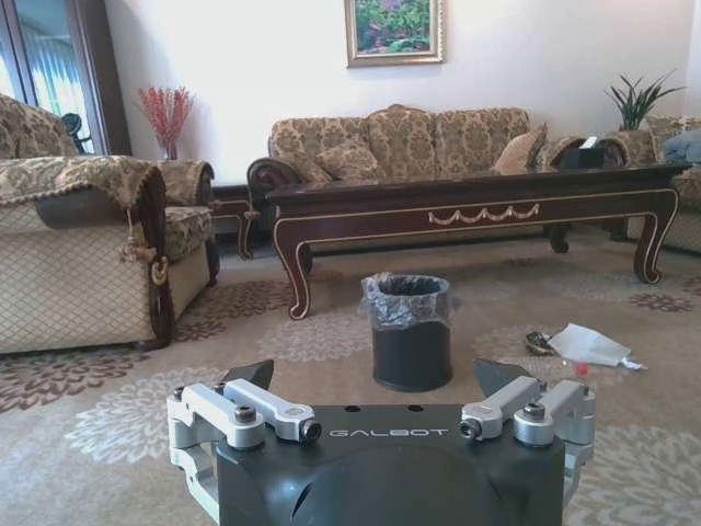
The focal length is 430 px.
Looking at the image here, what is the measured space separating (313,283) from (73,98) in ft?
7.652

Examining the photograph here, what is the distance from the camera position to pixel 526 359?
125.0cm

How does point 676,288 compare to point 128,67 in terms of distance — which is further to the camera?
point 128,67

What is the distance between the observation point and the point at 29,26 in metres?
2.888

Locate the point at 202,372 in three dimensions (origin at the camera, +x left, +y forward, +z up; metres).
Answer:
(0.464, 1.331, -0.318)

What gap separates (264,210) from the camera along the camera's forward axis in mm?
2939

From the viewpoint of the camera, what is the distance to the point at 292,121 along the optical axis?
328.0cm

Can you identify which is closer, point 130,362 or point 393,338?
point 393,338

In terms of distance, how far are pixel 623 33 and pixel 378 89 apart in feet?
7.007

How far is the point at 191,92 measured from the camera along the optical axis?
3.418 metres

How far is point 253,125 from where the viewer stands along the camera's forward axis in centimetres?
352.3

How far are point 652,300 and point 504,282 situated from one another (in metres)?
0.587

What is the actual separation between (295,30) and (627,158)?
100.55 inches

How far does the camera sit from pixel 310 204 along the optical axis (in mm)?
1635

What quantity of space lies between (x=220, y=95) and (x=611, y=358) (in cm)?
329.7

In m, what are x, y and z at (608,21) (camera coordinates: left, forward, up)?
(-2.141, 3.580, 2.073)

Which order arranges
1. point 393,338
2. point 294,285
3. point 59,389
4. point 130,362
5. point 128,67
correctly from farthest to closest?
1. point 128,67
2. point 294,285
3. point 130,362
4. point 59,389
5. point 393,338

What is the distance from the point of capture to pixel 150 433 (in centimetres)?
102.6

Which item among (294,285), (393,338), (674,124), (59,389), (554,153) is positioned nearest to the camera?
(393,338)

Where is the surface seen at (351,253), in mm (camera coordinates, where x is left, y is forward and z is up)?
(8, 2918, 104)

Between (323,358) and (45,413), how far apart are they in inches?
30.35

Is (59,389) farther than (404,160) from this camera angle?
No

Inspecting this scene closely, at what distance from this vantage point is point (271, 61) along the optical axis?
341.7cm
